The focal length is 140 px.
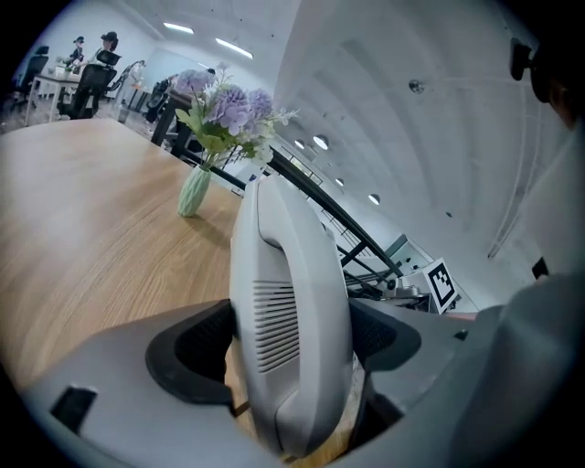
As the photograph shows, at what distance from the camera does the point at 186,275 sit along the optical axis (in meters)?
0.202

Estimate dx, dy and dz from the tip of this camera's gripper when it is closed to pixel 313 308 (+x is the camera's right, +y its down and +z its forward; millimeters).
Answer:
(5, -9, -34)

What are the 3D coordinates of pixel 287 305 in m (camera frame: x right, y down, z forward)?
(-0.003, 0.053, 0.095)

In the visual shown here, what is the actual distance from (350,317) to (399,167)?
5090 millimetres

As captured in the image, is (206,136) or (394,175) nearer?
(206,136)

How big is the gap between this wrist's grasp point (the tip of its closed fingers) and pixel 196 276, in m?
0.208

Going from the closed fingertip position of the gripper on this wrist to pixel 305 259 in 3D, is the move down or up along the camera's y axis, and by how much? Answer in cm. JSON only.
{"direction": "up", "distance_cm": 3.8}

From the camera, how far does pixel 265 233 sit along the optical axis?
10.0cm

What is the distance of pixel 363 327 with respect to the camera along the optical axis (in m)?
0.079

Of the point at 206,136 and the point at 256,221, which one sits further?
the point at 206,136

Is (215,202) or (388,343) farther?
(215,202)

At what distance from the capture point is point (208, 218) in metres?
0.357

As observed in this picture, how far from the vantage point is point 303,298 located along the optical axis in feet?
0.262

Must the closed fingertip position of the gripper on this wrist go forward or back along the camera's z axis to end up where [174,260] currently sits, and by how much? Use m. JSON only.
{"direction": "forward", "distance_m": 0.092}

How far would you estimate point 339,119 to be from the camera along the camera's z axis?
10.562ft

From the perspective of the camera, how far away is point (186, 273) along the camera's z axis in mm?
202

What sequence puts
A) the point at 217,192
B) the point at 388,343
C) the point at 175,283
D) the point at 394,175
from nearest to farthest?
the point at 388,343, the point at 175,283, the point at 217,192, the point at 394,175

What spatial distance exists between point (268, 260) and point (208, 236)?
0.924 ft

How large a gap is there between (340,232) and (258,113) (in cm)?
642.8

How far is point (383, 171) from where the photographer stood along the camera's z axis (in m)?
4.050

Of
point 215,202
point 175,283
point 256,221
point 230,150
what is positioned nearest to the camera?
point 256,221

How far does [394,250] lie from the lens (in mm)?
5118

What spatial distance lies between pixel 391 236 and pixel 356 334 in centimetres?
663.6

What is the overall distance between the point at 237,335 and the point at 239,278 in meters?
0.046

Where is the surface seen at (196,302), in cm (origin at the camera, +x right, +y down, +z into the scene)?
(-15.2, 10.8, 18.1)

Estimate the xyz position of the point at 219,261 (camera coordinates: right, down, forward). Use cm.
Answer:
(-15.7, 6.1, 27.9)

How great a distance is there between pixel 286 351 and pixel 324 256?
3.00 inches
